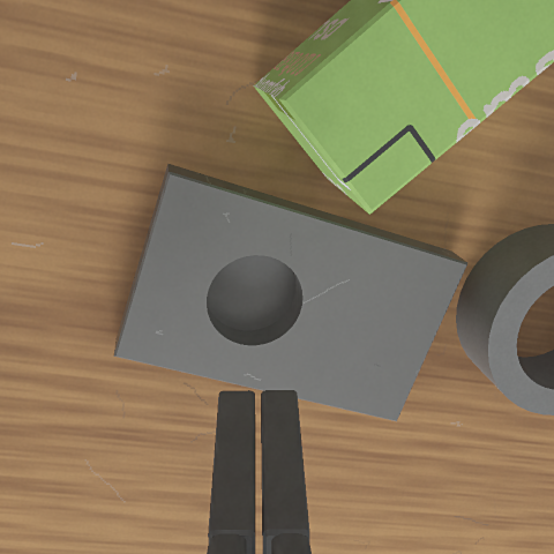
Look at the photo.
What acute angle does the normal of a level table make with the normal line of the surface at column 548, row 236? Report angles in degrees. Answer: 90
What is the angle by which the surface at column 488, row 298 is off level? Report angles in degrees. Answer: 90
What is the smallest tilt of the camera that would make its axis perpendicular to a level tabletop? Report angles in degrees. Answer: 22
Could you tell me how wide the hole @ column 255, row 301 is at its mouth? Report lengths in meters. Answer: 0.024
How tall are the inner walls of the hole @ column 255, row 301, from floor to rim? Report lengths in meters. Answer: 0.009
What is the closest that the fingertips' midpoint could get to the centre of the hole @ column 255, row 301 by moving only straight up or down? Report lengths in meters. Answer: 0.006
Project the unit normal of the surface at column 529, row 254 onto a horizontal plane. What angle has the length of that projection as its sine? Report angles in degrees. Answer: 90
